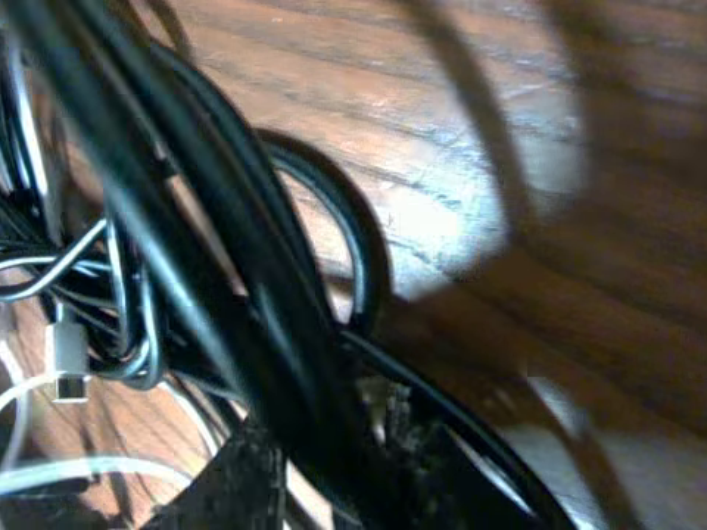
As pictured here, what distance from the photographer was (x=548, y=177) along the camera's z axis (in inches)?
2.59

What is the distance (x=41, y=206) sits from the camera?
0.136 meters

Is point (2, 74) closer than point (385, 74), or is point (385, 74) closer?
point (385, 74)

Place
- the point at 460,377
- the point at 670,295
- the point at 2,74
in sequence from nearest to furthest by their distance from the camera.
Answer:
the point at 670,295, the point at 460,377, the point at 2,74

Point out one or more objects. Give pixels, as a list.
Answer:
- thick black cable (195, 245)

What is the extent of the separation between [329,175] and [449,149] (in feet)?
0.077

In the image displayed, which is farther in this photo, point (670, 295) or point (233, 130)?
point (233, 130)

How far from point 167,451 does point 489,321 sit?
13.1cm

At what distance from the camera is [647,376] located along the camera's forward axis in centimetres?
6.7

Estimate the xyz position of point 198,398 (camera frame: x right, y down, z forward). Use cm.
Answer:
(-4.5, 3.8, 13.6)

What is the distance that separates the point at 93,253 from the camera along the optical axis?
0.379 feet

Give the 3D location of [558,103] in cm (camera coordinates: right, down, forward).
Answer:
(2.6, -2.1, 6.2)

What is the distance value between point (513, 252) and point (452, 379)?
2.7 cm

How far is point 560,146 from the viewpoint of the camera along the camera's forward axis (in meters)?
0.064

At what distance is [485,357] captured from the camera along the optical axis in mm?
80

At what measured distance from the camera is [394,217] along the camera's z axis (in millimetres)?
81

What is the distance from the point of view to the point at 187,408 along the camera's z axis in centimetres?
14.1

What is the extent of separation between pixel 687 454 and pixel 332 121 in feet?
0.239
